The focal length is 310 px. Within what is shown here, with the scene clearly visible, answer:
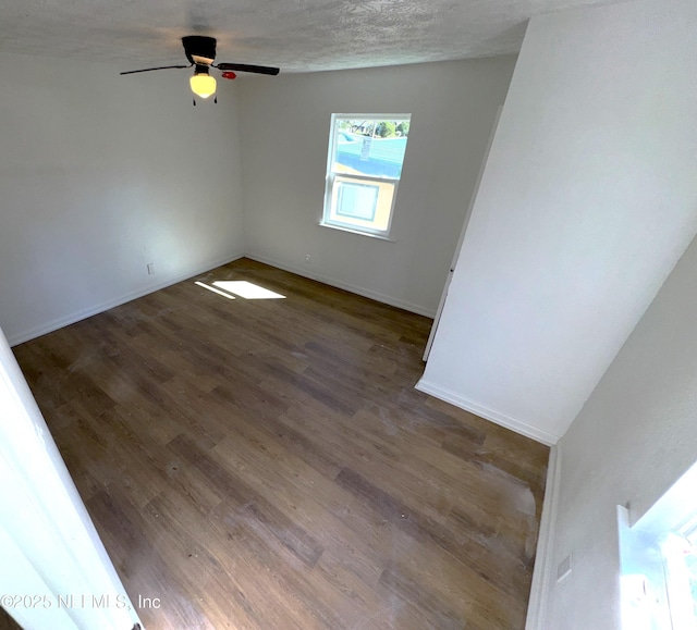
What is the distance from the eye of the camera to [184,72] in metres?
3.03

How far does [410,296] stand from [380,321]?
0.48 metres

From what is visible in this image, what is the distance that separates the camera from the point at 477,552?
4.94ft

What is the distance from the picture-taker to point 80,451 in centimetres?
180

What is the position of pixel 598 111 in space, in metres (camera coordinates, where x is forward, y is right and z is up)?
(1.42, 1.13, 0.92)

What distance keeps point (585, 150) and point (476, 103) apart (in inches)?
56.2

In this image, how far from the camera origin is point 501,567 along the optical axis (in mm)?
1461

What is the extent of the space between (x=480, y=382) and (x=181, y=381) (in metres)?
2.19

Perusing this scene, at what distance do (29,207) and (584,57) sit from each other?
3.71 metres

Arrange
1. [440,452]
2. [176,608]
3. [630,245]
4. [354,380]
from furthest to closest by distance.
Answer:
[354,380] > [440,452] > [630,245] > [176,608]

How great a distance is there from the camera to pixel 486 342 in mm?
2113

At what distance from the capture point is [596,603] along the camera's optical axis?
37.7 inches

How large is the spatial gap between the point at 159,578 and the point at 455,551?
133cm

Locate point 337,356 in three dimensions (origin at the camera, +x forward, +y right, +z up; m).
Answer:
(2.76, -0.10, -0.36)

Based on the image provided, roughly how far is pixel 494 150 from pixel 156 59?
102 inches

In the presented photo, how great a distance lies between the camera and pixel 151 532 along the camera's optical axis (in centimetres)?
148

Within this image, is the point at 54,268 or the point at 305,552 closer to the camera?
the point at 305,552

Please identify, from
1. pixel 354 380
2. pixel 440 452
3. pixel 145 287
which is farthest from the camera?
pixel 145 287

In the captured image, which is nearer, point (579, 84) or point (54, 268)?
point (579, 84)

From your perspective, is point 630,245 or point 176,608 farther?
point 630,245

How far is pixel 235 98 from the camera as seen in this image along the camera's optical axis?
12.0ft

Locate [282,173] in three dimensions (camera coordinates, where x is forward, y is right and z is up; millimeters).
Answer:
(3771, -795, 1707)

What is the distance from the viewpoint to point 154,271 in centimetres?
348
